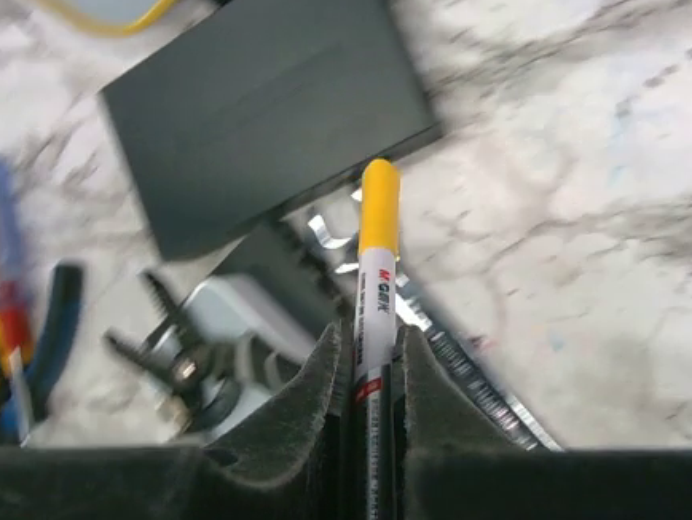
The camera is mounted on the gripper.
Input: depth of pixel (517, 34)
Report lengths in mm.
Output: approx. 268 mm
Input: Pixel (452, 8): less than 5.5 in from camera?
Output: no
